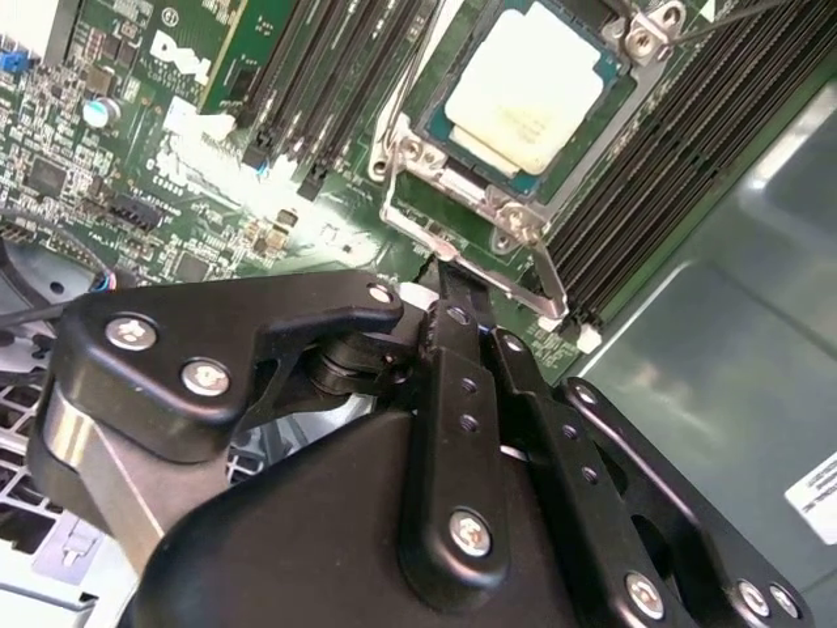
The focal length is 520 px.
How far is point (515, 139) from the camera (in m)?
0.179
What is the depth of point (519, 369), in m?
0.119
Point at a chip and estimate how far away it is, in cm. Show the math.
Pixel: (47, 177)
Opposite edges: (40, 192), (53, 163)
Span in pixels = √((53 - 40)² + (192 - 163)²) = 32 px
Actual span ≈ 1.2 cm
Distance = focal length × actual span / span in pixels = 520 × 1.2 / 32 = 19.5 cm
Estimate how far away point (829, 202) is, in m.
0.164
